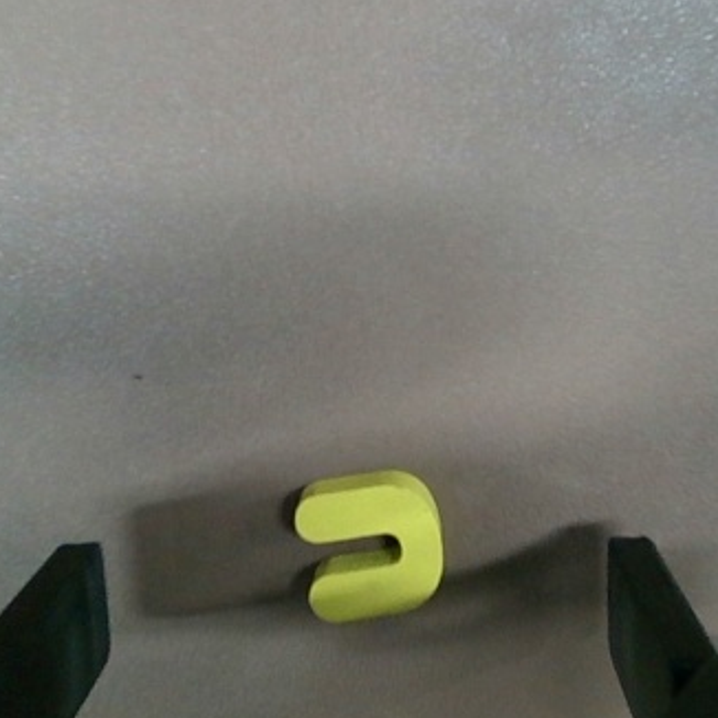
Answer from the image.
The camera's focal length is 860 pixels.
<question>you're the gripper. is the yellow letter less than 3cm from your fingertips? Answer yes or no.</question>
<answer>yes</answer>
